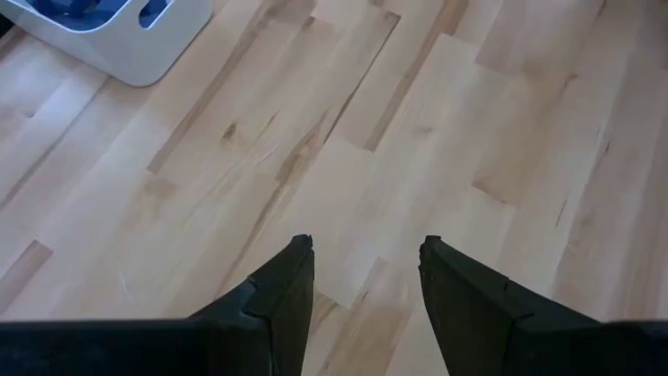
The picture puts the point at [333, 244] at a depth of 280 millimeters.
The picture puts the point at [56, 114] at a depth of 323 millimeters.
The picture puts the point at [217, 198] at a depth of 294 millimeters.
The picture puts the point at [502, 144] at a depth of 306 millimeters.
